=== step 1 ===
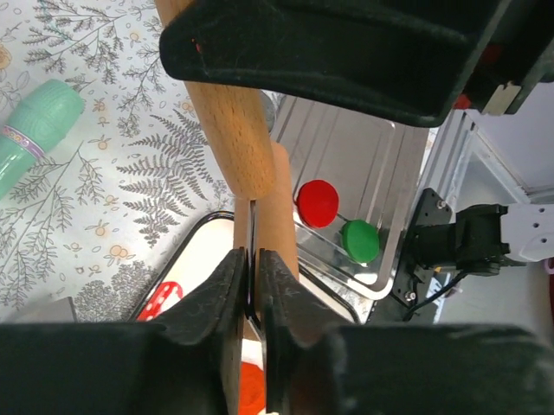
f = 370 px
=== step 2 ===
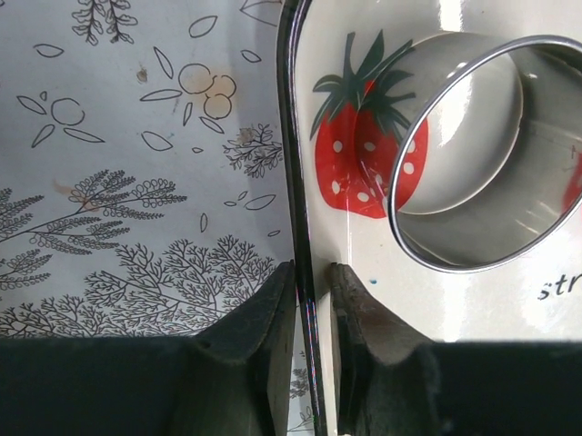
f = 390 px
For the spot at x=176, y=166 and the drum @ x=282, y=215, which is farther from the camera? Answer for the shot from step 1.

spot at x=176, y=166

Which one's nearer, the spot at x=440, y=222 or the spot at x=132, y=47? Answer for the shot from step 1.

spot at x=132, y=47

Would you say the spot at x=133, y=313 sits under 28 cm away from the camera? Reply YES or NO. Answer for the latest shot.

YES.

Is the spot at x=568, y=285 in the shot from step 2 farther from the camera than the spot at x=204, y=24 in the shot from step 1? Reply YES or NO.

YES.

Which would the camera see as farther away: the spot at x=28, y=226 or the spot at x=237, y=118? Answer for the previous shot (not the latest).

spot at x=28, y=226

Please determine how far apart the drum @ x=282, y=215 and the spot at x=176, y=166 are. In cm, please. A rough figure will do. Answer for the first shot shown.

28

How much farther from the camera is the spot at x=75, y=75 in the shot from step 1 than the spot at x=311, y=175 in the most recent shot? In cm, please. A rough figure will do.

23

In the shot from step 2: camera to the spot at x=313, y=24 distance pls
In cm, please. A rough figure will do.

11

